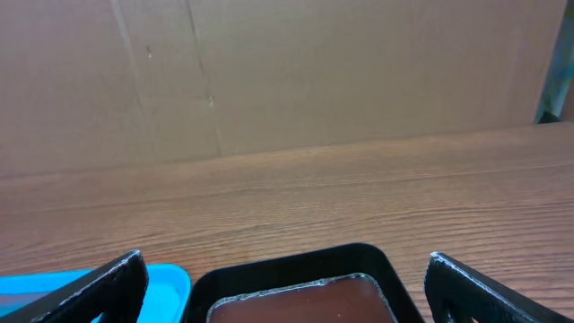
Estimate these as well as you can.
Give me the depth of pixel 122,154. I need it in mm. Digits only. 663
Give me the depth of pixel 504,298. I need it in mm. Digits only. 64
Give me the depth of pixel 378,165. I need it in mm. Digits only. 525
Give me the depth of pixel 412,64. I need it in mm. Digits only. 562
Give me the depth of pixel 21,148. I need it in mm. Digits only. 667
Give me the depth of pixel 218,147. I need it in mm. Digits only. 647
